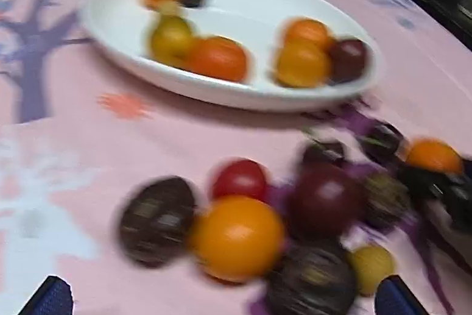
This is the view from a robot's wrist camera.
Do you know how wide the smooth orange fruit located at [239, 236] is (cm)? around 3.8 cm
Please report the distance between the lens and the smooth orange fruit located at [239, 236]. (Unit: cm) around 15.1 cm
